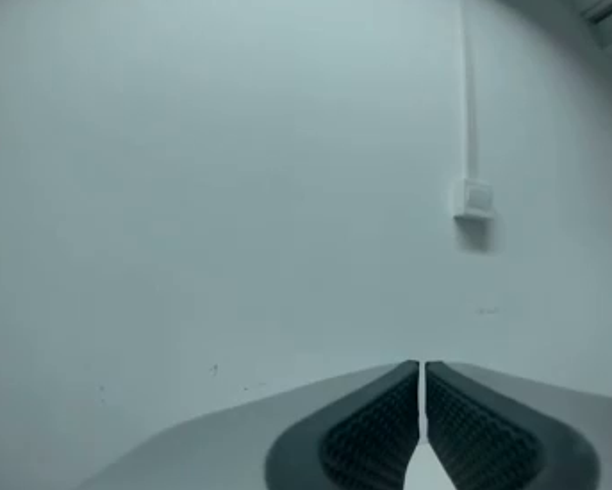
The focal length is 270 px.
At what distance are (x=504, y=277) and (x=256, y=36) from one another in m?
0.816

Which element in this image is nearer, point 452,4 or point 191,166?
point 191,166

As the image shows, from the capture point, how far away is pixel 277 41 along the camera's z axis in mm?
534

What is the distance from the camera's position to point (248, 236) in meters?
0.516

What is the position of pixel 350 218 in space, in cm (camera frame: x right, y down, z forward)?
(8.5, -5.2, 52.5)

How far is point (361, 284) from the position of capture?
52.0 cm

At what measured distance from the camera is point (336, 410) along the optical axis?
0.075 m

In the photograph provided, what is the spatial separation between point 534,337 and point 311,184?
0.698 metres

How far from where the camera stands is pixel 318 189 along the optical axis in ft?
1.721

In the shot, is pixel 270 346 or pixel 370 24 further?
pixel 370 24

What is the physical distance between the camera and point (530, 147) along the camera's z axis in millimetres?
555

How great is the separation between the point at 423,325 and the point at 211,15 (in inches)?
33.19

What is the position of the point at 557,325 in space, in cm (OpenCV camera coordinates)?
(69.8, 25.6, 53.2)

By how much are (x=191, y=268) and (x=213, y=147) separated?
0.223 metres

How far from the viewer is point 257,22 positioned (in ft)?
1.752

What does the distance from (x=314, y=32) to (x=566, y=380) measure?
1220mm

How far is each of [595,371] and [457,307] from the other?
0.714 m

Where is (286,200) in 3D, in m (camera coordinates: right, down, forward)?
(-0.038, -0.083, 0.522)

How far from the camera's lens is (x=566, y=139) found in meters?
0.567

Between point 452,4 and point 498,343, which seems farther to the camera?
point 452,4

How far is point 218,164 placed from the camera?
519mm
